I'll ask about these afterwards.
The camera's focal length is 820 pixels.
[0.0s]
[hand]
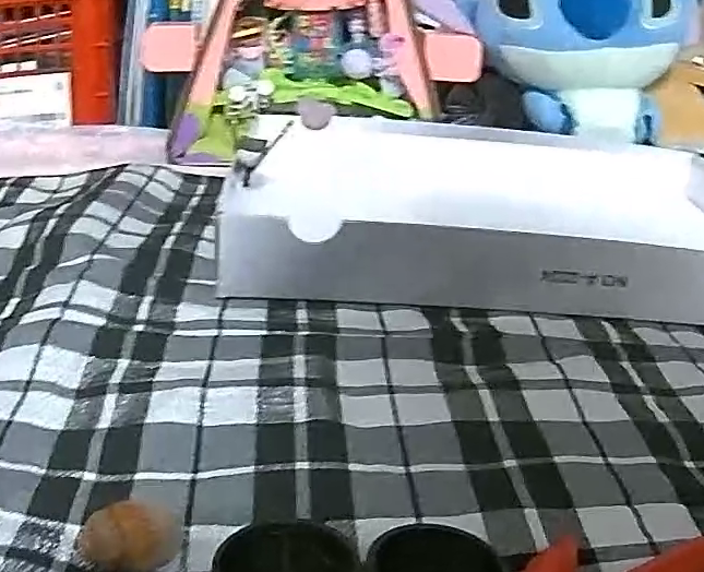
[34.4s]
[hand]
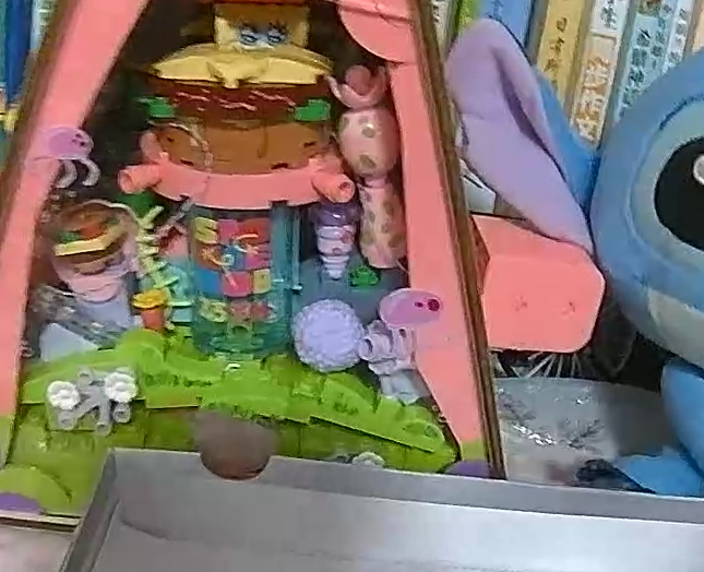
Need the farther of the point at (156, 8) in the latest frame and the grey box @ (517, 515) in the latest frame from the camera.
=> grey box @ (517, 515) in the latest frame
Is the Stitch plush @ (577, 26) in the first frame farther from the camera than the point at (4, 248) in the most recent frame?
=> Yes
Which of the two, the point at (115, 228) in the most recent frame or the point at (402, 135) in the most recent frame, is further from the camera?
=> point at (115, 228) in the most recent frame
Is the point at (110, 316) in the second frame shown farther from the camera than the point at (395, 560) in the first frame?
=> Yes
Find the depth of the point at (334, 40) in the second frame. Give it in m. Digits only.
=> 0.193
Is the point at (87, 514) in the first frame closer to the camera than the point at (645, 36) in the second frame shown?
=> Yes
